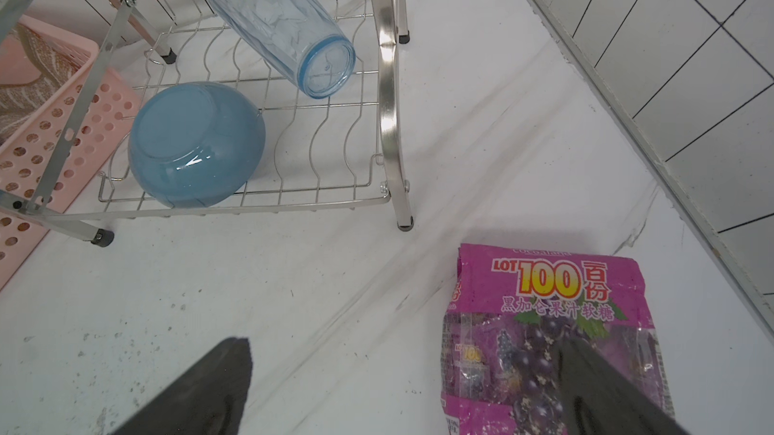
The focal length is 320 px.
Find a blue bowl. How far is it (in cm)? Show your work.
Pixel: (197, 140)
Edges: (196, 83), (196, 206)
Size in the image = 206 − 83 = 123 px
Real size ≈ 9.9 cm
Depth = focal length × real size / size in the image = 320 × 9.9 / 123 = 25.8 cm
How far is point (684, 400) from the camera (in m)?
0.246
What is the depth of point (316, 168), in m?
0.347
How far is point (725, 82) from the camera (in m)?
0.283
